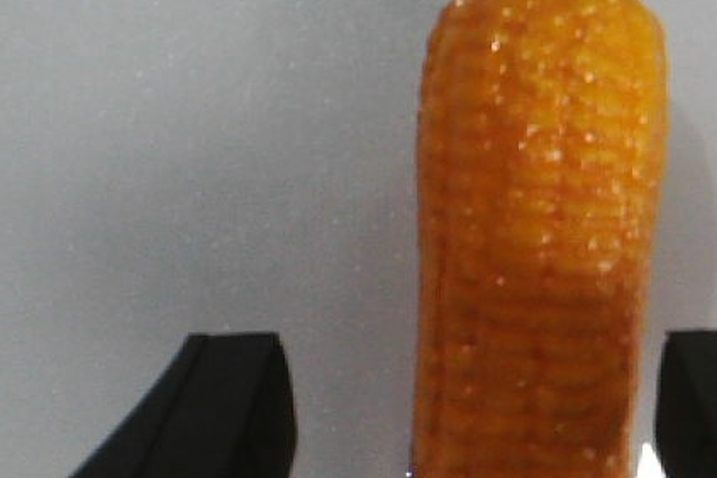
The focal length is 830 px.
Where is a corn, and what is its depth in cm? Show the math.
Location: (544, 80)
Edges: (422, 270), (649, 274)
Size in the image = sqrt((649 - 422)^2 + (274 - 270)^2) = 227 px
Actual size: about 3.7 cm
Depth = focal length * actual size / size in the image = 830 * 3.7 / 227 = 13.5 cm
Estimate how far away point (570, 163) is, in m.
0.13
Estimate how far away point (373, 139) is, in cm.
17.9
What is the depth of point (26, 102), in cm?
18.6
